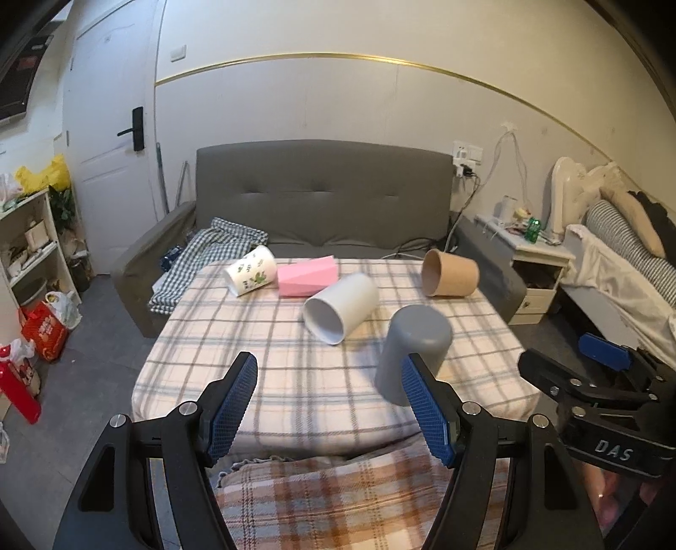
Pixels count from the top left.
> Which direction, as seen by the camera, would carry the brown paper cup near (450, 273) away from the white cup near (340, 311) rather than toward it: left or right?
Right.
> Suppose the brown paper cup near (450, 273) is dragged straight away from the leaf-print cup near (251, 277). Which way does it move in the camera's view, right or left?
Right.
